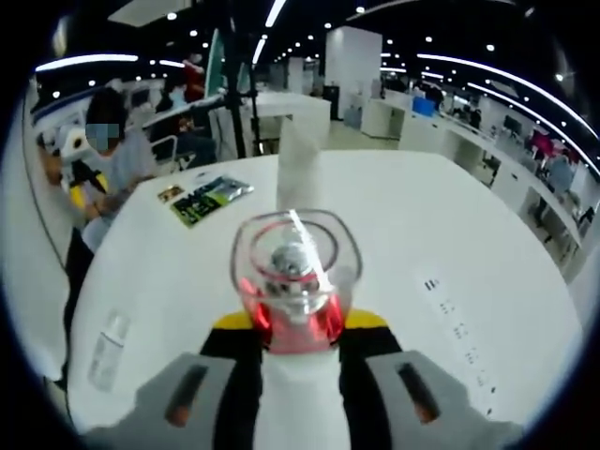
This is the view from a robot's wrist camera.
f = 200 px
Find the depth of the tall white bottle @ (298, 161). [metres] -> approximately 0.096m
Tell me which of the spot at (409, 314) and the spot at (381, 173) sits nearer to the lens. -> the spot at (409, 314)
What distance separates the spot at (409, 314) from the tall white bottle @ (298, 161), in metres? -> approximately 0.216m
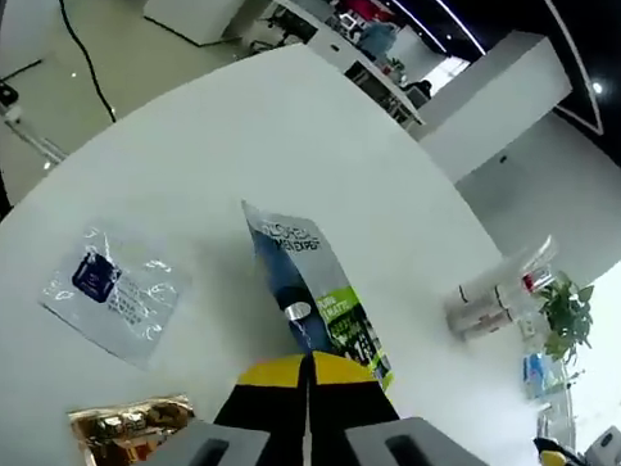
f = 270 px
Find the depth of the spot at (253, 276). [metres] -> approximately 0.164m
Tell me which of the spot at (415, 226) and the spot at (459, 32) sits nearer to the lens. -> the spot at (415, 226)
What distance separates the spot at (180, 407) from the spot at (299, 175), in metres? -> approximately 0.216m
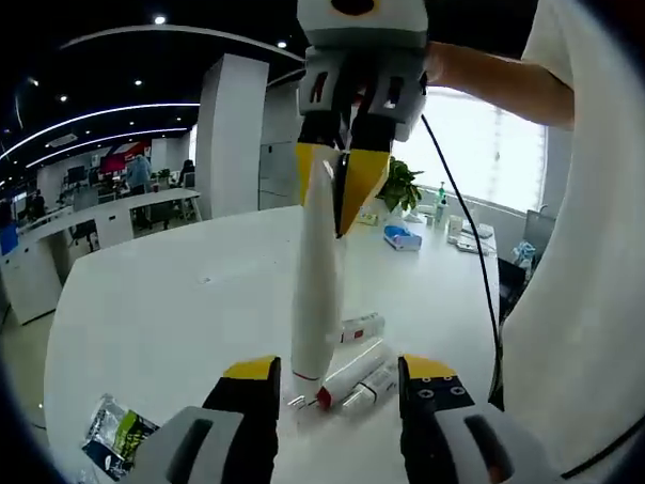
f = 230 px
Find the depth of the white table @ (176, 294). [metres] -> approximately 0.409m
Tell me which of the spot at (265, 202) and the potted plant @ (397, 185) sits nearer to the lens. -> the potted plant @ (397, 185)
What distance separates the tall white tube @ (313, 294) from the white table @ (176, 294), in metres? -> approximately 0.432m
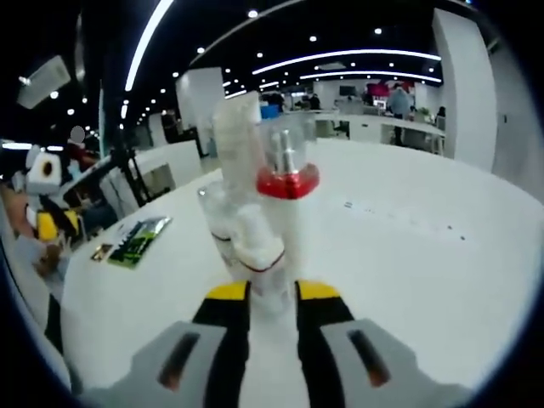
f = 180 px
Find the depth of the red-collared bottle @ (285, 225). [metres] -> approximately 0.116m
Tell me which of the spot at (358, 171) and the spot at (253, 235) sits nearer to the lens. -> the spot at (253, 235)
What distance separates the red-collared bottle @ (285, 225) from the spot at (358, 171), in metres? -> approximately 0.400m
